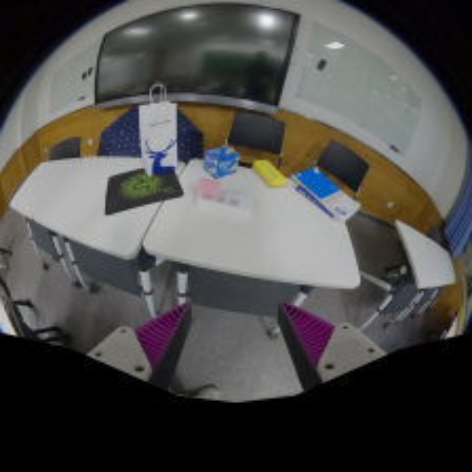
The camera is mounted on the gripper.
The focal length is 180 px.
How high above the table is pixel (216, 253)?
Around 0.0 inches.
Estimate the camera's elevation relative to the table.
Around 16.8 inches.
